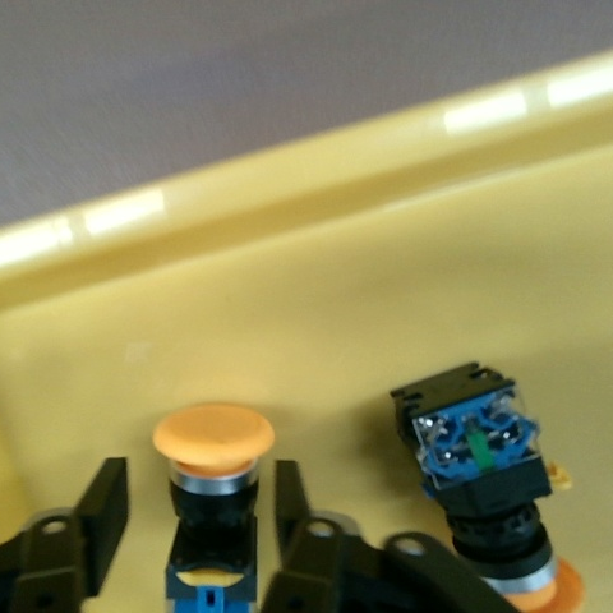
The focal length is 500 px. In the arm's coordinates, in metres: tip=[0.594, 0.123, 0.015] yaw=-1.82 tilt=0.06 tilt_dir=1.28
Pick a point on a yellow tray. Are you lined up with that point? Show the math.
Yellow tray: at (298, 280)
Going straight down, the gripper lands at: (204, 488)
Offset right in the image ≈ 0.032 m
Offset up in the image ≈ 0.068 m
Image right, in the arm's axes = (cos(yaw), sin(yaw)) = (cos(-1.82), sin(-1.82)) = (-0.247, -0.969)
Image up, in the arm's axes = (-sin(yaw), cos(yaw)) = (0.969, -0.247)
Move = offset right × image right + offset up × image up = 0.032 × (-0.247, -0.969) + 0.068 × (0.969, -0.247) = (0.058, -0.048) m
New position = tip + move = (0.594, 0.123) + (0.058, -0.048) = (0.652, 0.075) m
Length of the move = √(0.058² + (-0.048)²) = 0.075 m
Lined up (within 0.02 m)? 0.075 ≥ 0.02, so no
